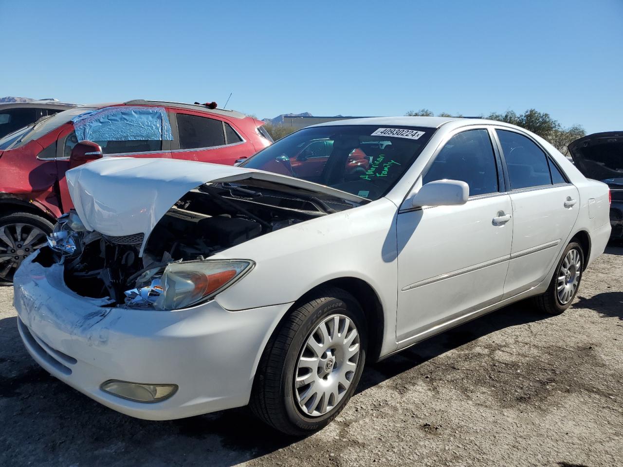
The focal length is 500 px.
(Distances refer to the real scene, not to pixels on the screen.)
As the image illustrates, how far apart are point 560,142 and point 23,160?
108ft

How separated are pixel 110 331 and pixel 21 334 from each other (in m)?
1.07

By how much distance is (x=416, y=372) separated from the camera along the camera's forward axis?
327cm

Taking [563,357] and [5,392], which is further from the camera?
[563,357]

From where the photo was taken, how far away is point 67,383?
2.31 meters

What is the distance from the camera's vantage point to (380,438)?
8.32 ft

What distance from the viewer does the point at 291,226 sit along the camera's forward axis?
2426 mm

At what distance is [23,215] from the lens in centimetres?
461

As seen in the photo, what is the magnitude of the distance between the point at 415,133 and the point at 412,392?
1.66 meters

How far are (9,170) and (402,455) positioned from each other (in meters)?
4.27

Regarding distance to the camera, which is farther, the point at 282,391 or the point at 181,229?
the point at 181,229

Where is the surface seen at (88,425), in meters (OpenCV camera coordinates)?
(-1.14, 0.98, 2.55)

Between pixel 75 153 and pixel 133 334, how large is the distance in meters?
2.84

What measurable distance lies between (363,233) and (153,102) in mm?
4093

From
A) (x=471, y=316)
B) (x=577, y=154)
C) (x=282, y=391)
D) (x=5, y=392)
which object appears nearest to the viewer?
(x=282, y=391)

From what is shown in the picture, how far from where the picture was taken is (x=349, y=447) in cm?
245

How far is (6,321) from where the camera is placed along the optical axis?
3814 millimetres

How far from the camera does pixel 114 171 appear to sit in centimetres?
278

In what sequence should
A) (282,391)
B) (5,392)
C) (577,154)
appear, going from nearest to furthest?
(282,391) < (5,392) < (577,154)

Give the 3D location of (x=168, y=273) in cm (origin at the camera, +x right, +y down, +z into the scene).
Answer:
(-63, 18, 218)

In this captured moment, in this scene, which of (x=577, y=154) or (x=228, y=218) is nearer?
(x=228, y=218)

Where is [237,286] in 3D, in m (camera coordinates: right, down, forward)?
(-0.32, 0.23, 2.14)

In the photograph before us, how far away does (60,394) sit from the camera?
112 inches
